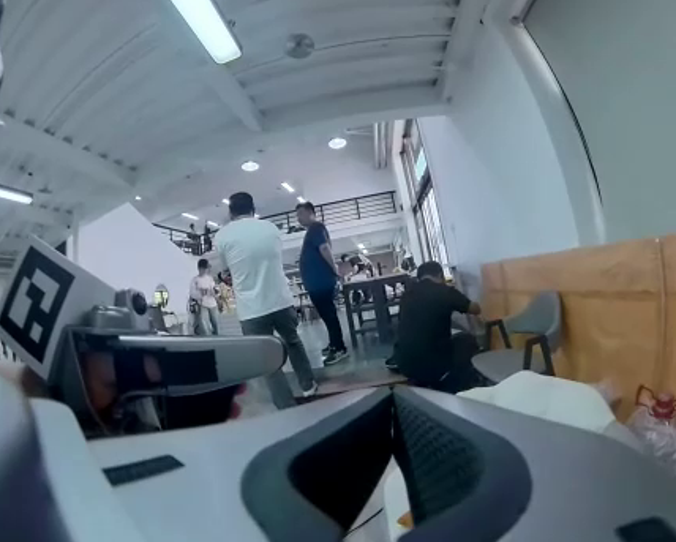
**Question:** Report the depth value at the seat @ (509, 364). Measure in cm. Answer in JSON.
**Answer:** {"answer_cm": 104.3}

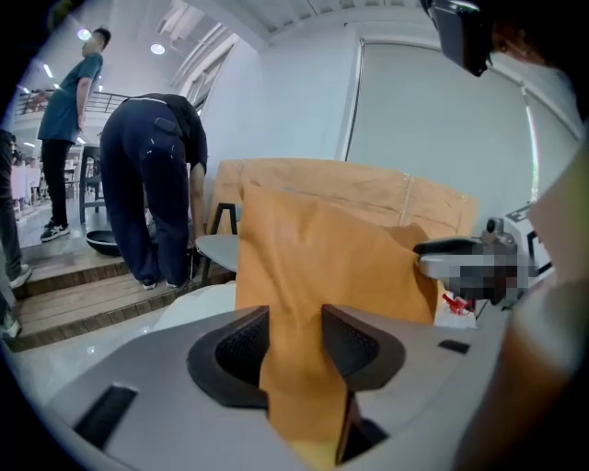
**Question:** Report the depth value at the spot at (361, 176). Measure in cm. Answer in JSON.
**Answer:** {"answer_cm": 68.5}

